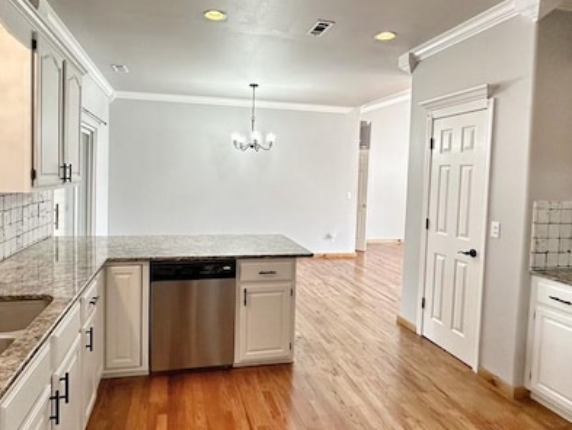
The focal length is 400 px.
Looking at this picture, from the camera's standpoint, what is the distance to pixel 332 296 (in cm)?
516

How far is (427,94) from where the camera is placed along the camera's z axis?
3.80 metres

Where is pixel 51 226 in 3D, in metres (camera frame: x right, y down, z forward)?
(-2.11, 0.10, 3.48)

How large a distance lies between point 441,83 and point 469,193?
102 cm

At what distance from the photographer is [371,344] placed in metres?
3.76

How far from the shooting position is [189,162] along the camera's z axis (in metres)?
6.38

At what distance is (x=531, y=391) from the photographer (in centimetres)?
293

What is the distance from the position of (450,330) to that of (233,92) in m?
4.17

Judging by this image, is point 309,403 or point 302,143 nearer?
point 309,403

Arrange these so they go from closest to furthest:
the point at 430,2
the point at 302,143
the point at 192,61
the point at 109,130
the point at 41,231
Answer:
1. the point at 430,2
2. the point at 41,231
3. the point at 192,61
4. the point at 109,130
5. the point at 302,143

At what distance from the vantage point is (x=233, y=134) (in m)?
6.41

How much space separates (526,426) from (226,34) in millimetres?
3498

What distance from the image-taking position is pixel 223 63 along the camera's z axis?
422cm

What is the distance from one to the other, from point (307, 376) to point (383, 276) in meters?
3.53

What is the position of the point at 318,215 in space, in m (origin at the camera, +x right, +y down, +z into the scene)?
(0.54, -0.02, 7.24)

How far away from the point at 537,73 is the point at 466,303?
1768mm

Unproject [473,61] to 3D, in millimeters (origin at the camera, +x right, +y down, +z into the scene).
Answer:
(1459, -1210, 3208)

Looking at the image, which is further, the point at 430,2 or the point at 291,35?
the point at 291,35

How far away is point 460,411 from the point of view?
2.78 meters

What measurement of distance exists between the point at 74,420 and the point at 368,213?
818 cm

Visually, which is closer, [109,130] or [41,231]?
[41,231]

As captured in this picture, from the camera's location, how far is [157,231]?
6.33 m

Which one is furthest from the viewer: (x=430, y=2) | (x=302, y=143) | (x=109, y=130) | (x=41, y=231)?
(x=302, y=143)
